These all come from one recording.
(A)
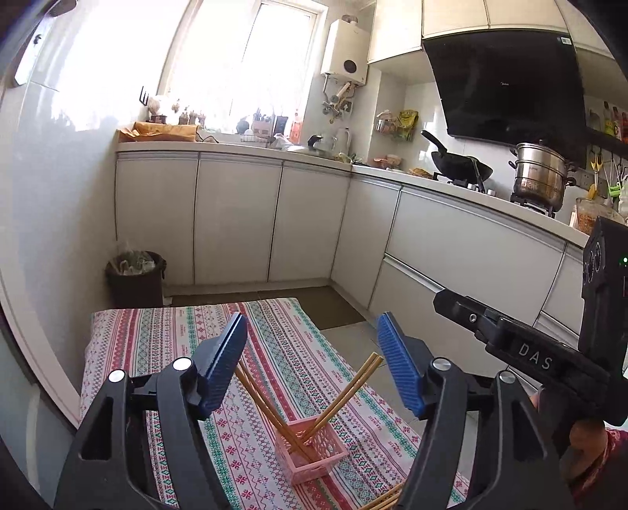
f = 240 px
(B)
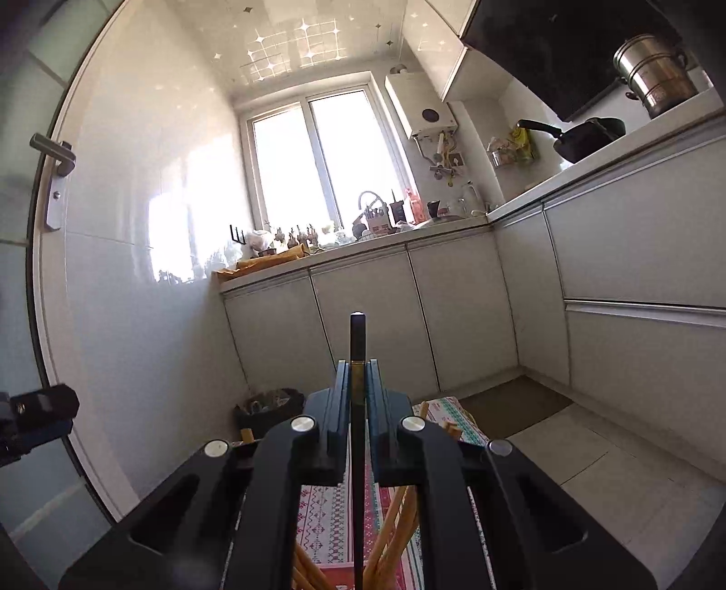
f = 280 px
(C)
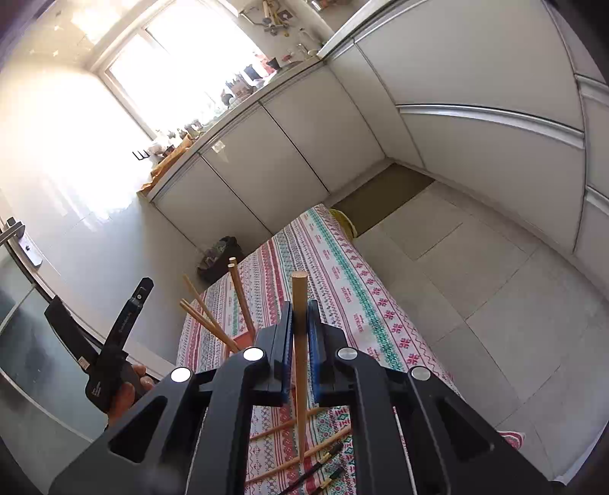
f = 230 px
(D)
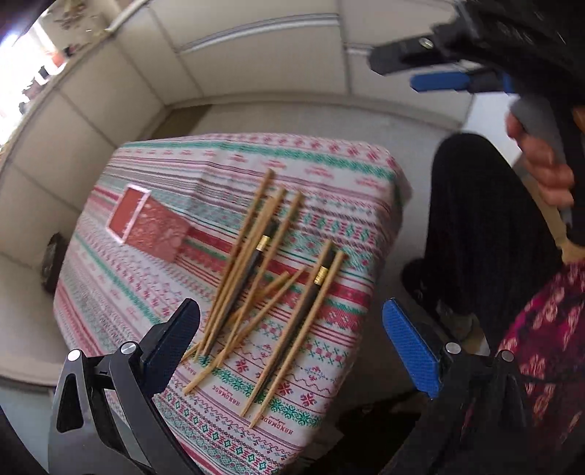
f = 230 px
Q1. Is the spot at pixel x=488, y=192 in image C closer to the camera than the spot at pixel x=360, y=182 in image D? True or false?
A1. false

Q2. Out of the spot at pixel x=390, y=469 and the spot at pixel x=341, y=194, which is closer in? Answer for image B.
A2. the spot at pixel x=390, y=469

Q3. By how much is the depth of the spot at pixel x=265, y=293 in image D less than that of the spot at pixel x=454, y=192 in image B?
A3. 136.3 cm

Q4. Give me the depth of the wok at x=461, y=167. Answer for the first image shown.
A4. 87.6 cm

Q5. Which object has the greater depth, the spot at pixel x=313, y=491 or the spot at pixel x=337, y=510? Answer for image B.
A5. the spot at pixel x=313, y=491

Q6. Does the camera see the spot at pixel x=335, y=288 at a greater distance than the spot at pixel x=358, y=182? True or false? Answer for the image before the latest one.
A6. false

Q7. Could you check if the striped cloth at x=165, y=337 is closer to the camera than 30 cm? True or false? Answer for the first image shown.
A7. false

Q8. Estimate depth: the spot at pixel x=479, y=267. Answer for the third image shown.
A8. 55.8 cm

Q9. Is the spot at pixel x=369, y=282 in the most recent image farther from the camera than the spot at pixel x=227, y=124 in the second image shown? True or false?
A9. false

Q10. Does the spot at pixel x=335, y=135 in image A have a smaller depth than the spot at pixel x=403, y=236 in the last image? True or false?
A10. false

